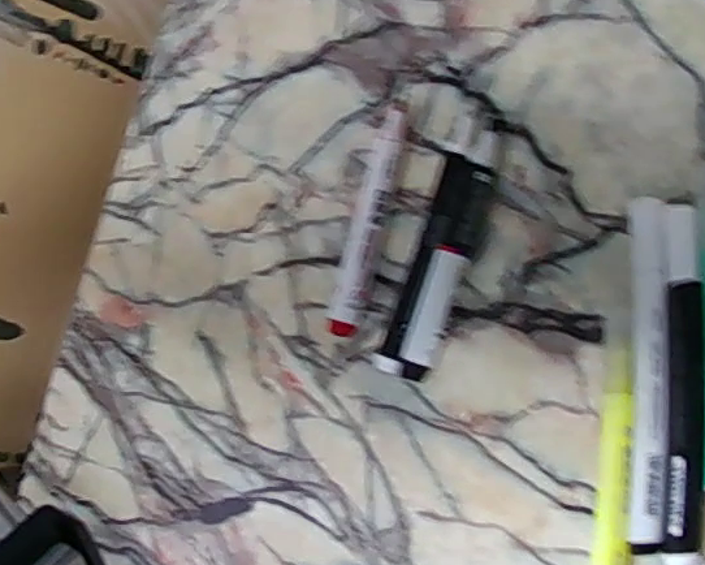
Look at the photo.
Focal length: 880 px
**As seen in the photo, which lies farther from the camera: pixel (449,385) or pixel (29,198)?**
pixel (29,198)

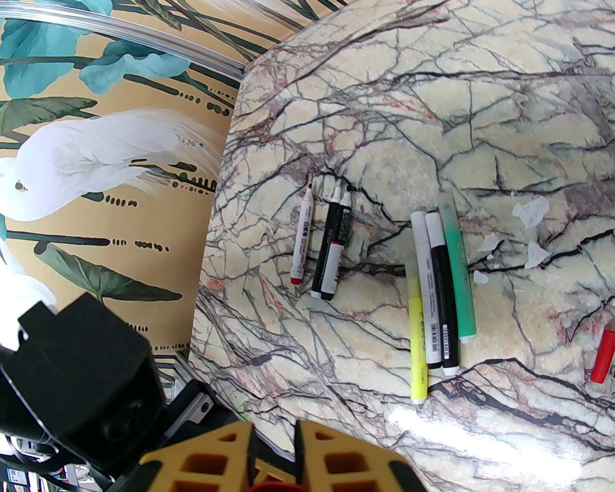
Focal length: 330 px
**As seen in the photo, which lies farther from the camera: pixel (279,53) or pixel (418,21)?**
pixel (279,53)

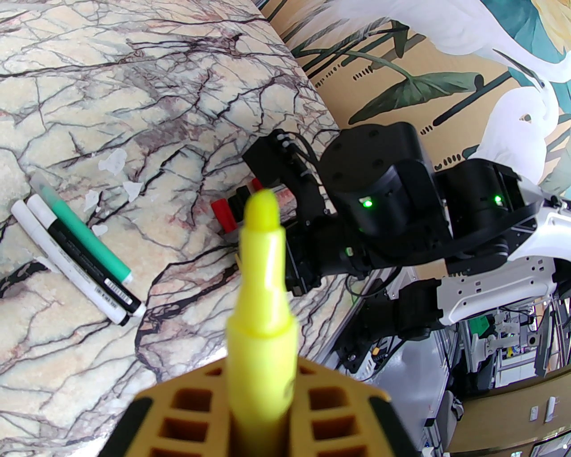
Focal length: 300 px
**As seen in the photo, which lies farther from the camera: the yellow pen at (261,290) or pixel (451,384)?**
pixel (451,384)

